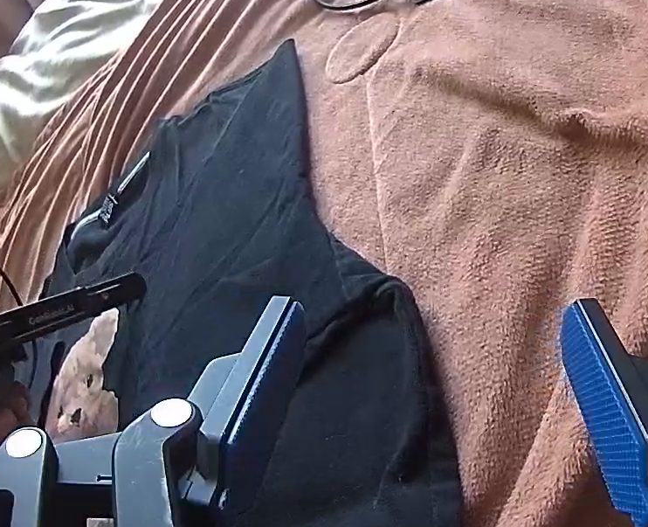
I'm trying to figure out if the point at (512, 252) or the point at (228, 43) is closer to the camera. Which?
The point at (512, 252)

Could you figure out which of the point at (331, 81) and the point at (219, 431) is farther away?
The point at (331, 81)

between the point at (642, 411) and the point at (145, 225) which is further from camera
The point at (145, 225)

